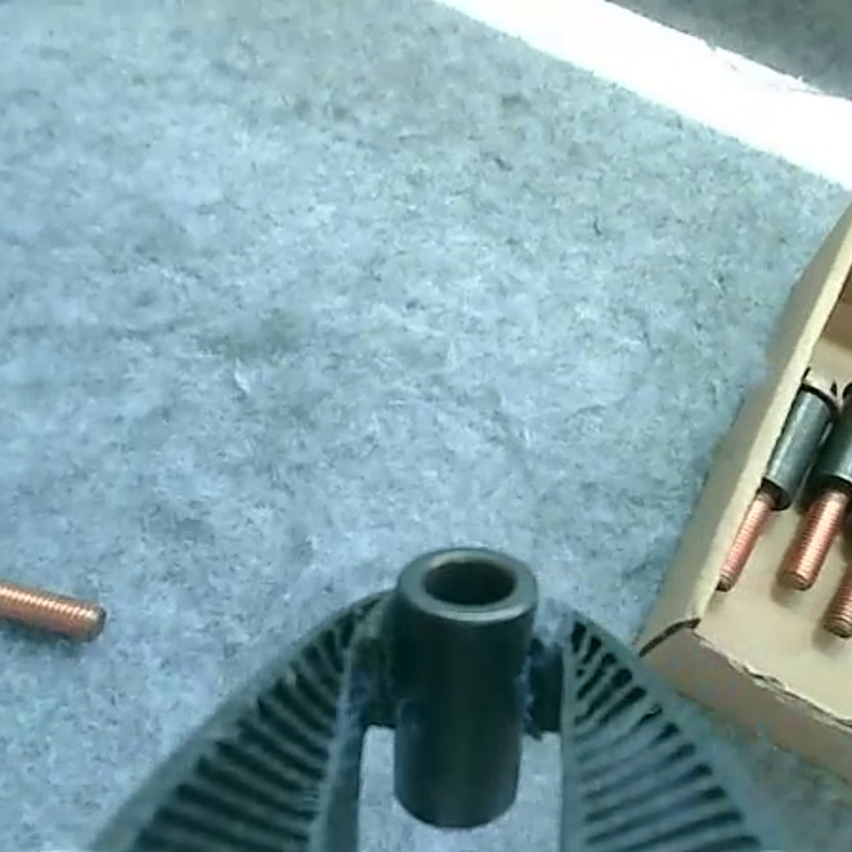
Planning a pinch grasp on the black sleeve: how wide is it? 1.8 cm
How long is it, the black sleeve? 4.0 cm
